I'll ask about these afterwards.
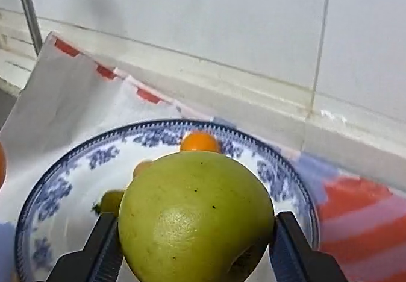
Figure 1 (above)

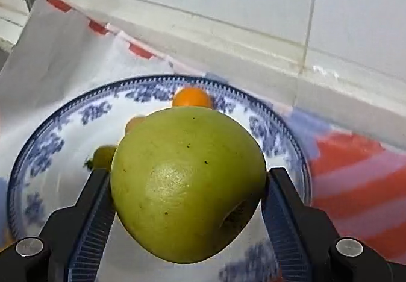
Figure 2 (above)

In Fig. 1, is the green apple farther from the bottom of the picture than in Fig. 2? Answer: no
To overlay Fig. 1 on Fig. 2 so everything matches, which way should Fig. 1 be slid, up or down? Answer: up
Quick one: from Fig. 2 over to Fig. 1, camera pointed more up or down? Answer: up
